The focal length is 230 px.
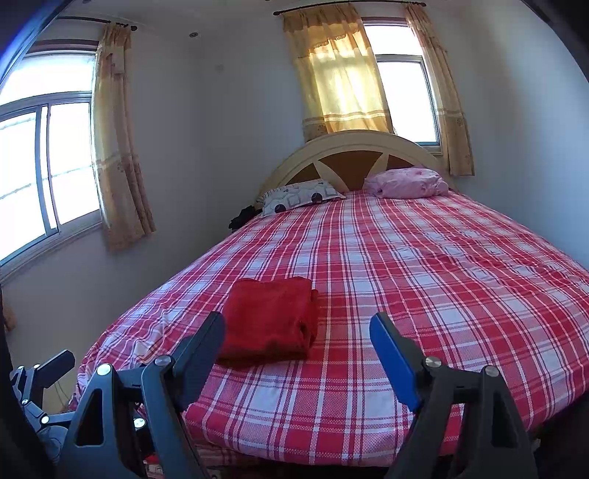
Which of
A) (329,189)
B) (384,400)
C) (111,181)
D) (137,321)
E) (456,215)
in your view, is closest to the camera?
(384,400)

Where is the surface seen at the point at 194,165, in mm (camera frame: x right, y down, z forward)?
(-1043, -901, 2021)

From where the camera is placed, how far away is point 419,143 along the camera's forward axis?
5.796 ft

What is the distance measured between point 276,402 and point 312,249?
0.607m

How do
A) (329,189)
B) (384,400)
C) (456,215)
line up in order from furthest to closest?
(329,189), (456,215), (384,400)

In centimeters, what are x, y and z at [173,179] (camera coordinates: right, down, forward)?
(-111.7, -67.8, 175.0)

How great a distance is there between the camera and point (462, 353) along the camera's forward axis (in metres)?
0.275

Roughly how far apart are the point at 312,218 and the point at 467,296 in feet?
3.306

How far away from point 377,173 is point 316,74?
1.134m

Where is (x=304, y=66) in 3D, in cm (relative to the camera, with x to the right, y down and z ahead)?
(8.1, -179.4, 161.1)

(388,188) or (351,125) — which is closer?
(388,188)

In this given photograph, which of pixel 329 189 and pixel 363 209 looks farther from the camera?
pixel 329 189

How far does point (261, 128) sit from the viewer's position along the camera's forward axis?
6.579 ft

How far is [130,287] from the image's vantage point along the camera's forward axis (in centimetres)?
130.1

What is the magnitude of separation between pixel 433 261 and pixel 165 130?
7.313 feet

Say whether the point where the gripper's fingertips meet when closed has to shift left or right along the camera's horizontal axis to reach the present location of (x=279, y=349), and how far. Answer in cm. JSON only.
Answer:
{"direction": "left", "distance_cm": 2.9}

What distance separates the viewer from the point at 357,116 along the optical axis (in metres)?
1.761

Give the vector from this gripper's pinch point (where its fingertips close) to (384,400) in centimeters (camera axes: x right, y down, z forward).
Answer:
(12.6, 17.6, 13.1)

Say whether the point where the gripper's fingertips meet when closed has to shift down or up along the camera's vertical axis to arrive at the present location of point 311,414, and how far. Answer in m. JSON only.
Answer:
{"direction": "down", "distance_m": 0.194}

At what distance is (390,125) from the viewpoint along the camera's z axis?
1.705 meters

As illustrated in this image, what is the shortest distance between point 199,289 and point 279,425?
1.785 ft

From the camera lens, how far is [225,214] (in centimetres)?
239.7

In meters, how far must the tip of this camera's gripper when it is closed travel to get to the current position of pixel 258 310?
0.347

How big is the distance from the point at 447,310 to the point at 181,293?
765 millimetres

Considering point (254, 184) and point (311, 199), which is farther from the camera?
point (254, 184)

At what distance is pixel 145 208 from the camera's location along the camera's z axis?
1.376 meters

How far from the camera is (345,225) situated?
3.511 ft
